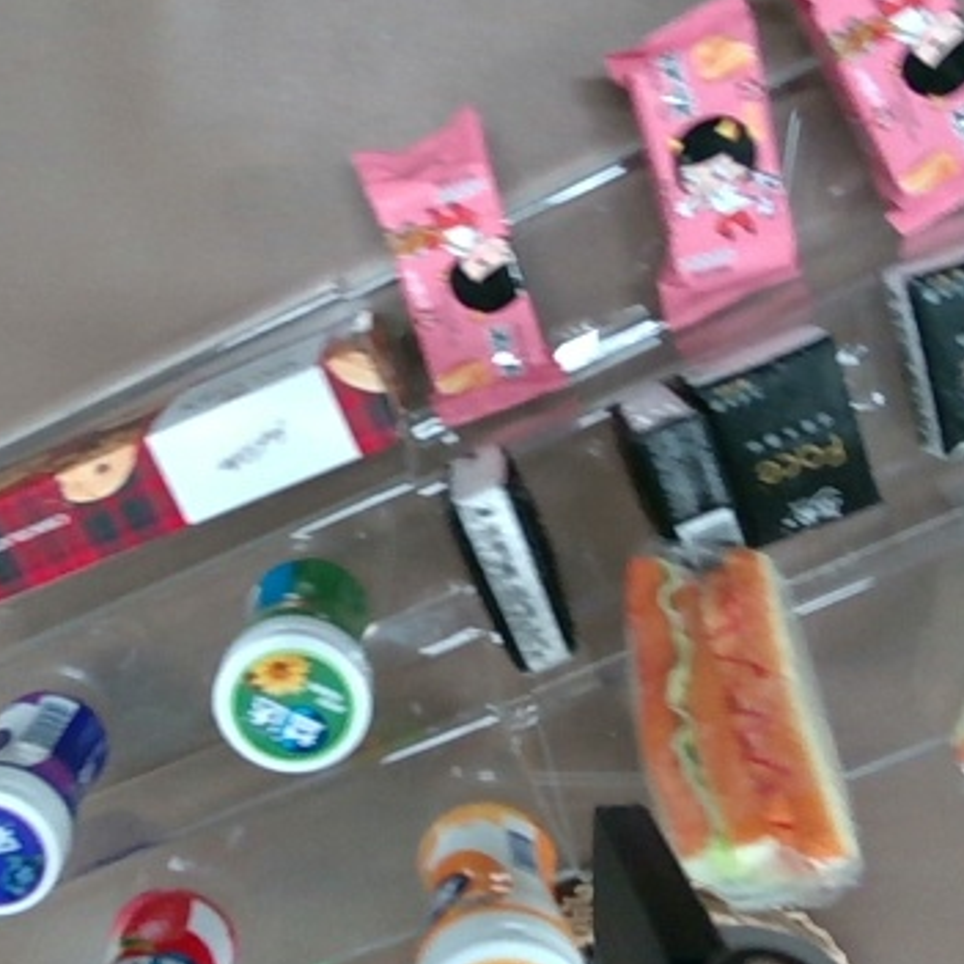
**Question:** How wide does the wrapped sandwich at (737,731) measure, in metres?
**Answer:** Something like 0.056 metres.

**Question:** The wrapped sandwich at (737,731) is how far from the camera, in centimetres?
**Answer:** Around 31.1 centimetres.

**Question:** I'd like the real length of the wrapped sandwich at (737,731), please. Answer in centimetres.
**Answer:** It's 11.1 centimetres long.

